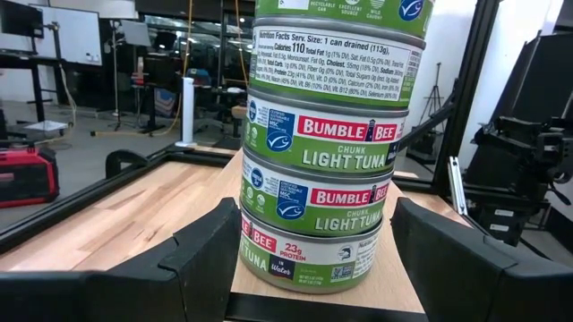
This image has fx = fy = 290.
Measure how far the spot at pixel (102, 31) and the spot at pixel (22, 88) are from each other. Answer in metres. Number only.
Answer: 1.13
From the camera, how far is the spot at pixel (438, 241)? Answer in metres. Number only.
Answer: 0.08
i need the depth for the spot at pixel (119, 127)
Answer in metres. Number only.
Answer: 3.18
